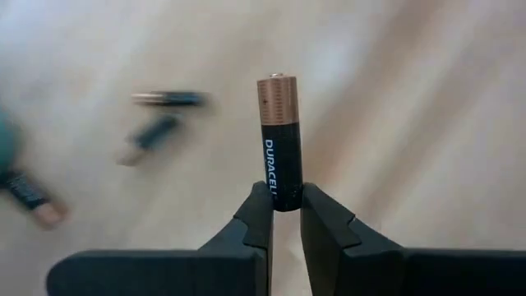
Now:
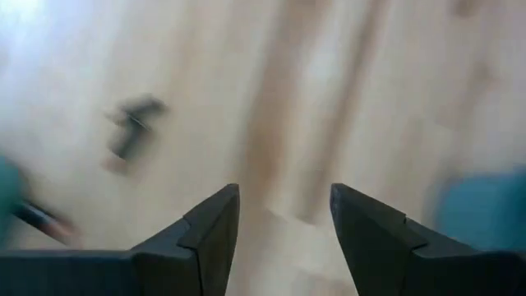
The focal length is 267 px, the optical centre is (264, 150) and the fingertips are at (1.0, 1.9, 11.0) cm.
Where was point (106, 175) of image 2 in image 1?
[119, 168]
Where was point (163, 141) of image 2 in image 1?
[197, 137]
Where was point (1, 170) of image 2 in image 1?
out of view
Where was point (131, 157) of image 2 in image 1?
[156, 146]
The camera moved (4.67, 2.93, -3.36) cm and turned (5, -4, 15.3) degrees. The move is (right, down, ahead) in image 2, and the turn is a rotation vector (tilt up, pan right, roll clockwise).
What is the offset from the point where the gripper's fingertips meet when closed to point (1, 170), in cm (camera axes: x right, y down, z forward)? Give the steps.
In image 1: out of view, so can't triangulate
Depth ≈ 22.3 cm
Right of the camera ≈ -22.3 cm
Down from the camera ≈ 1.7 cm
Offset = (right, down, depth) - fingertips = (-22.3, 1.7, 22.3) - (1.0, 1.9, 11.0) = (-23.3, -0.2, 11.3) cm
Would the fingertips close on that exact spot? no
